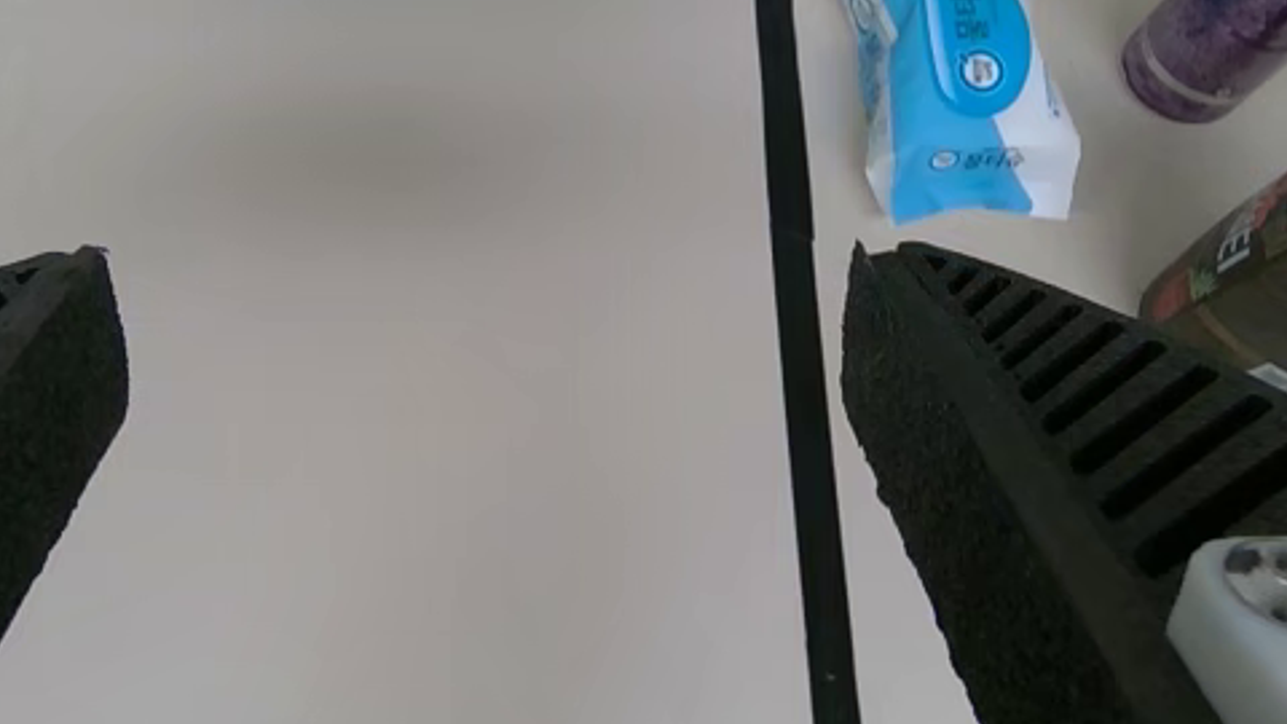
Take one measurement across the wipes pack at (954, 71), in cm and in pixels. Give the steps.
Physical size ≈ 7.7 cm
Edges: (860, 85), (1041, 60)
Apparent size = √((1041 − 860)² + (85 − 60)²) = 183 px
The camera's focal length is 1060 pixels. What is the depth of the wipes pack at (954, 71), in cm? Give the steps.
Distance = focal length × physical size / apparent size = 1060 × 7.7 / 183 = 44.6 cm
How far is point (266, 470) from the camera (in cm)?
42.7
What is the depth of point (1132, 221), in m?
0.479
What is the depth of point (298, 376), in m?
0.443
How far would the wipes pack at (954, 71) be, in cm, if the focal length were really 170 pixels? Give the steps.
Distance = focal length × physical size / apparent size = 170 × 7.7 / 183 = 7.2 cm
